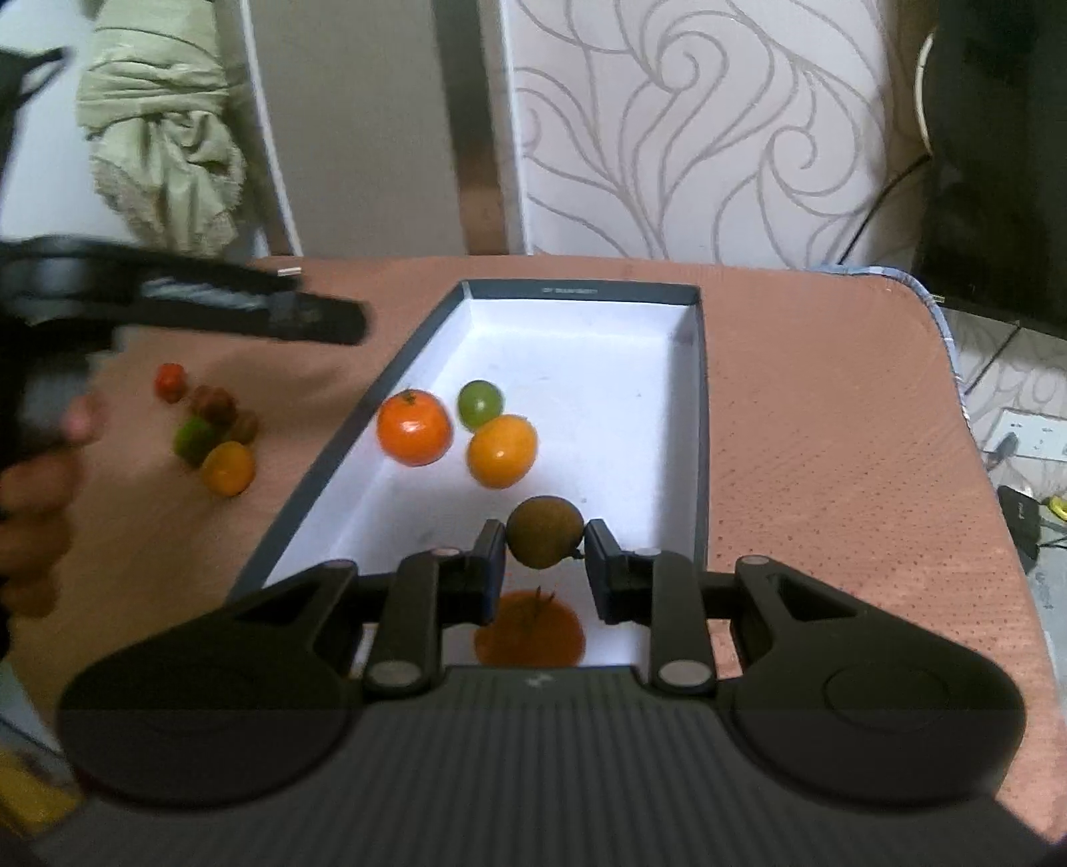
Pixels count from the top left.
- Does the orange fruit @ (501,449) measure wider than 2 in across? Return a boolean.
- false
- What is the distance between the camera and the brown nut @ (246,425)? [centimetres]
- 29.1 cm
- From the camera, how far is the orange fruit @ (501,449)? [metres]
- 0.230 m
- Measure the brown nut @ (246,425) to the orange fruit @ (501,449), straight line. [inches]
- 7.5 in
